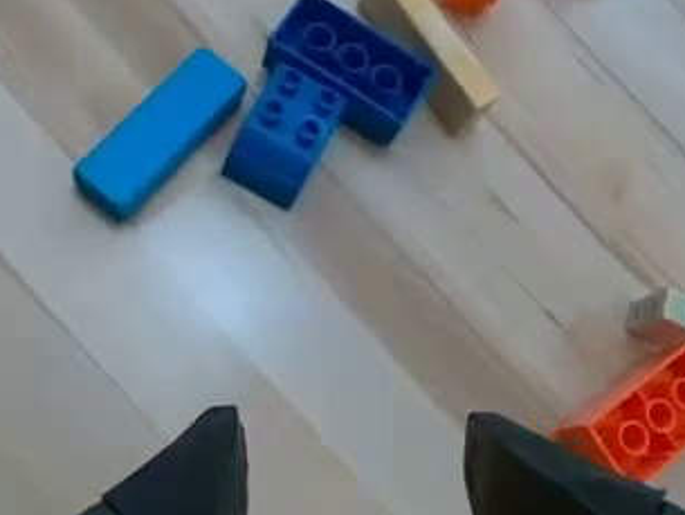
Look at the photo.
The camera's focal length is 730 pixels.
I'm curious how wide the blue bar located at (x=160, y=131) is. Answer in cm. A rough figure will do. Say it as you would aloud.
=> three centimetres
What depth would a depth sensor at the camera report for the tan bar located at (x=432, y=41) in cm? A rough figure will do. Say it as you would aloud.
=> thirty centimetres
What depth does the camera see the blue bar located at (x=160, y=131) at in cm? A rough figure will do. Say it as you would aloud.
=> twenty-eight centimetres
How far away does the orange brick located at (x=647, y=412) sit from the point where this was shot in cm? A rough figure will do. Say it as you would aloud.
=> twenty-nine centimetres
